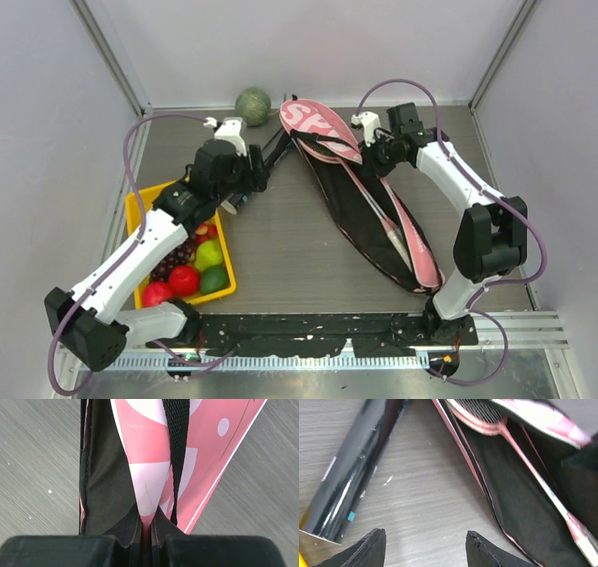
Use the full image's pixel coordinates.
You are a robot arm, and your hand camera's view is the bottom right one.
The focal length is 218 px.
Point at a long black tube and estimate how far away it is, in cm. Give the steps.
Position in the image: (358, 462)
Edge pixels: (341, 444), (376, 462)
Apparent size = sqrt((376 - 341)**2 + (462 - 444)**2) = 39 px
Physical size ~ 6.0 cm
Distance = focal length * physical size / apparent size = 218 * 6.0 / 39 = 33.5 cm
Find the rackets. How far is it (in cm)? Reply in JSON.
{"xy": [474, 410], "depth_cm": 33.1}
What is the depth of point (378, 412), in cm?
34.4
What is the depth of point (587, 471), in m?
0.319
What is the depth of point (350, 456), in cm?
32.5
